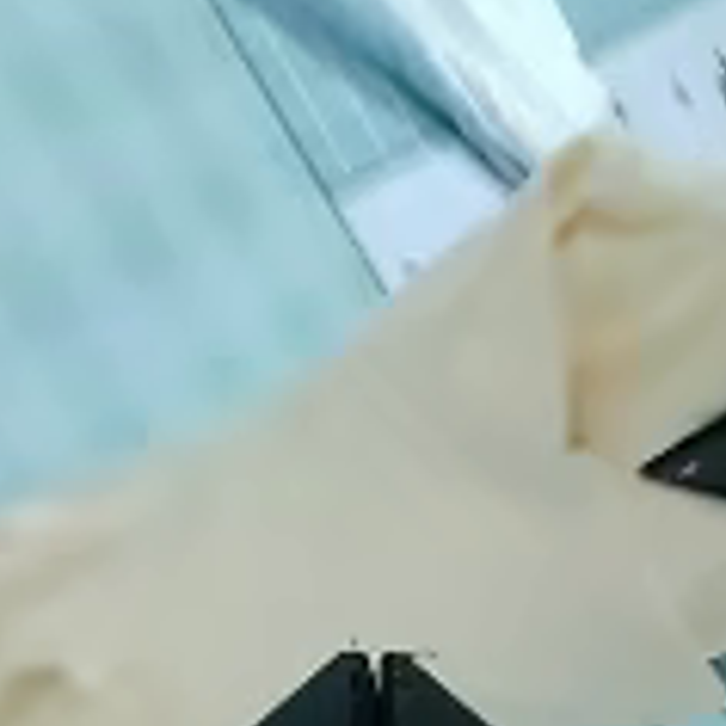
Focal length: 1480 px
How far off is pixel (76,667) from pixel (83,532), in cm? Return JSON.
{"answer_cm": 5.9}
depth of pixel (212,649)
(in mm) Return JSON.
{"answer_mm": 611}
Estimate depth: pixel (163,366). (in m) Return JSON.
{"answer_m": 0.676}
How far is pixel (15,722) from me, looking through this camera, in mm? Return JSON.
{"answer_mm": 542}
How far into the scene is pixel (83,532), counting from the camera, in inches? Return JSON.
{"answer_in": 23.7}
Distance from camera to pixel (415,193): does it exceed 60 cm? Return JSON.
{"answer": true}
